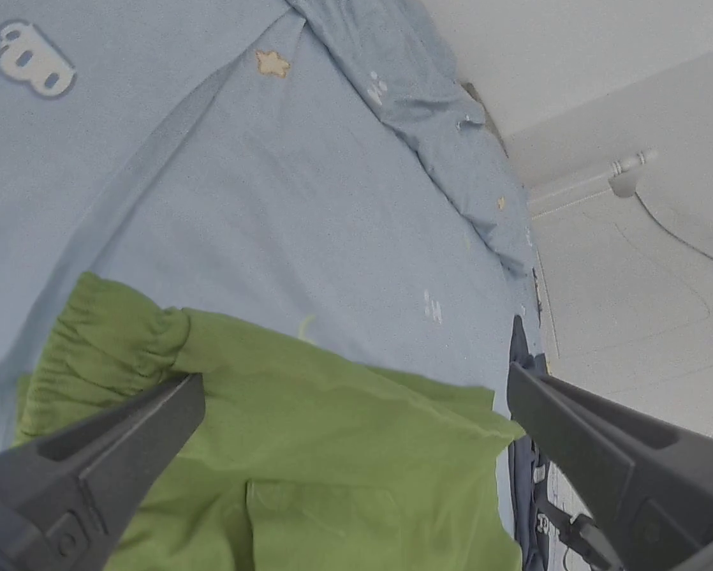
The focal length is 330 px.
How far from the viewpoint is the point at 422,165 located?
0.48 m

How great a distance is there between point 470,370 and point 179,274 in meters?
0.39

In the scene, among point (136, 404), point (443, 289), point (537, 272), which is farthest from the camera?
point (537, 272)

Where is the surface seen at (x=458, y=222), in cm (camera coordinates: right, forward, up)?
(17.7, 54.8, 10.5)

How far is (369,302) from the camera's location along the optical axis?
0.945ft

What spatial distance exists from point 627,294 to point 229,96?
1139 millimetres

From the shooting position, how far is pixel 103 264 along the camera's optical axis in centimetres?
12.7

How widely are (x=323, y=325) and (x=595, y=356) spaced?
96.9cm

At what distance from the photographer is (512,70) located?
1212mm

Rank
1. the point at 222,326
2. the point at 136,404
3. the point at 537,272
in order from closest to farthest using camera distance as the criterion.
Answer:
the point at 136,404 → the point at 222,326 → the point at 537,272

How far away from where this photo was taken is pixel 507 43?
3.632ft

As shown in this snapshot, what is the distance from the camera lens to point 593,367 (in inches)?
33.35

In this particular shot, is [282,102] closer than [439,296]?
Yes

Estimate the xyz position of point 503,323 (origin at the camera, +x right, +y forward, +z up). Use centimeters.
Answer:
(28.5, 62.4, -8.1)

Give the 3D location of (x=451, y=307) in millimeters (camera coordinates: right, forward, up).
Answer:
(126, 437, -31)

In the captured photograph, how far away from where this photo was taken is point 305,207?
9.67 inches

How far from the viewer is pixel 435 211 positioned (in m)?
0.47

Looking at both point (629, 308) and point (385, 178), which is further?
point (629, 308)

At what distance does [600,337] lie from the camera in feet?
2.83

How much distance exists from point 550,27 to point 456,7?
1.425ft

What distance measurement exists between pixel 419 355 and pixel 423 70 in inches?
16.40

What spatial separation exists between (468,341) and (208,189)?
1.285 feet

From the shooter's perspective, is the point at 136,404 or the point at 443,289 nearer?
the point at 136,404
